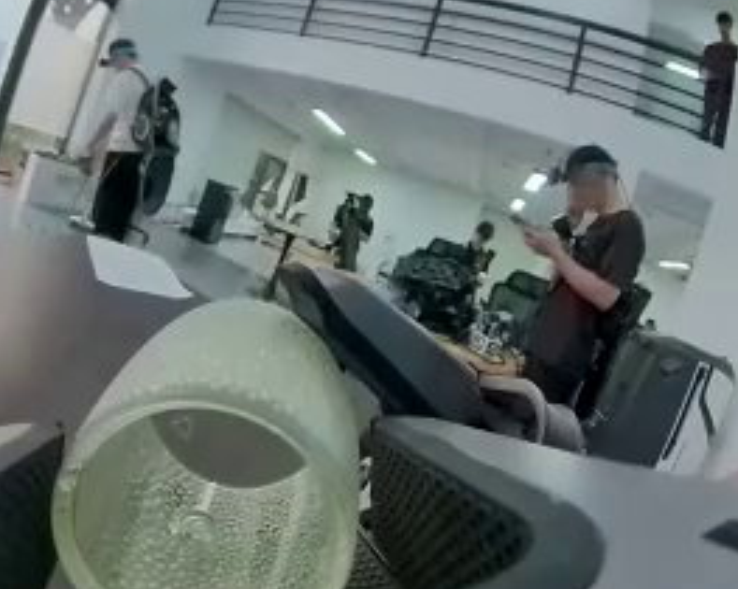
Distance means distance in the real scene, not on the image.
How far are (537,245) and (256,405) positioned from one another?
1.76 meters

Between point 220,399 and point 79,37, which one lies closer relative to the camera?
point 220,399

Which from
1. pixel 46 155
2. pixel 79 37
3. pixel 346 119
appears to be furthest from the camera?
pixel 346 119

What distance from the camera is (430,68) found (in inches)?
163.40

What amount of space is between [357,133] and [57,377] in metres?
5.93

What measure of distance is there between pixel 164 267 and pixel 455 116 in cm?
399.3

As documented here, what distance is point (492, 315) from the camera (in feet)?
5.92

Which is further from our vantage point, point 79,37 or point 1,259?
point 79,37

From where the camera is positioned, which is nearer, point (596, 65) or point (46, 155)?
point (46, 155)

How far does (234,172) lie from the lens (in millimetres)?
6048

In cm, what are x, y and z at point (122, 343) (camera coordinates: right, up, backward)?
(-34.4, -8.2, -54.2)

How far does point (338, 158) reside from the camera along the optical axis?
603.5cm

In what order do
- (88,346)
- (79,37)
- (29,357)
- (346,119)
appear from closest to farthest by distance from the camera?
1. (29,357)
2. (88,346)
3. (79,37)
4. (346,119)

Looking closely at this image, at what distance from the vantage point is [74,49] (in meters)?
3.27

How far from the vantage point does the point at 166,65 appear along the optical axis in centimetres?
431.5

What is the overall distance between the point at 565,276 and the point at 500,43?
3.40 metres

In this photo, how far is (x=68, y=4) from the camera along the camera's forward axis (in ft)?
9.68

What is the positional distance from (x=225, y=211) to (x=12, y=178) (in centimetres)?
312.4

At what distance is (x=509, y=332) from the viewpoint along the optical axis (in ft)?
6.21

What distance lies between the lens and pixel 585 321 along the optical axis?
1660 millimetres

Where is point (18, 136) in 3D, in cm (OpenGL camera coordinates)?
(-349.1, 156.8, -311.1)

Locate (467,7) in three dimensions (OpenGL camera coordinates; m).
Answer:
(1.207, 2.899, -3.999)

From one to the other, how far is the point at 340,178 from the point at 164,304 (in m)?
5.57
